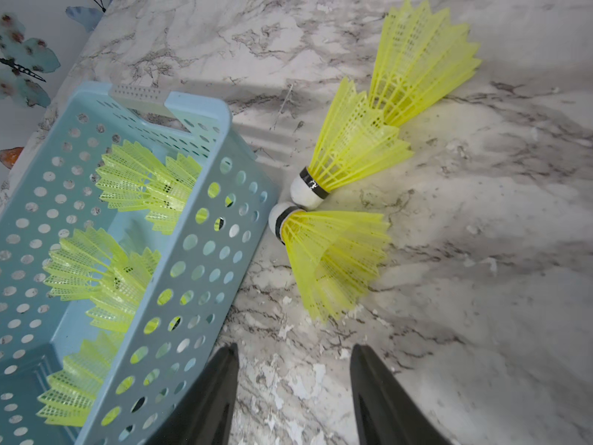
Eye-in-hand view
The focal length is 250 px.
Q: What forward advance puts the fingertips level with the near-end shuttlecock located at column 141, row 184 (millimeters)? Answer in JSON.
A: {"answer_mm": 146}
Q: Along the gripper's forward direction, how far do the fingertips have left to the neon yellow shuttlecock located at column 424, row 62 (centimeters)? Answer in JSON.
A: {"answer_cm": 10.3}
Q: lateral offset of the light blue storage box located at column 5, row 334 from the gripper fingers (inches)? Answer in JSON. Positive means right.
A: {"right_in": -10.5}
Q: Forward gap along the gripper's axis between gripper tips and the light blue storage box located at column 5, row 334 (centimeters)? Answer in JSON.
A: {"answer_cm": 10.0}
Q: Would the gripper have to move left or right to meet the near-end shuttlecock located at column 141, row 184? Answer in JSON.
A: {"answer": "left"}
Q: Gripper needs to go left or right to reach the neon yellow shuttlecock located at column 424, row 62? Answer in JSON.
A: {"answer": "right"}
